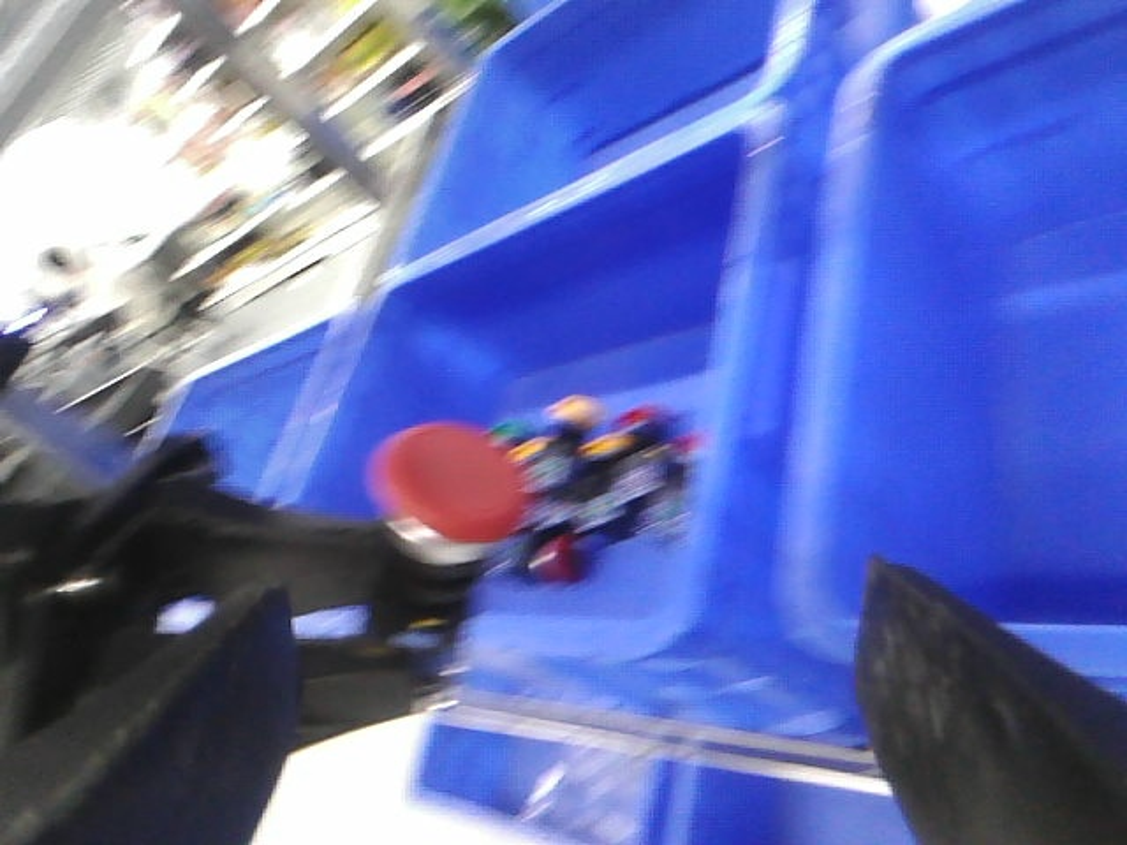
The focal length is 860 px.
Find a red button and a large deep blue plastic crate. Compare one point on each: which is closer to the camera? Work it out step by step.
Red button: pixel (441, 474), depth ≈ 19.9 cm
Large deep blue plastic crate: pixel (960, 449), depth ≈ 42.1 cm
Comparison: 19.9 < 42.1
Answer: red button
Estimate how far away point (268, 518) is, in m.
0.24
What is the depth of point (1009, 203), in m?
0.50
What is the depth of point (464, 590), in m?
0.21
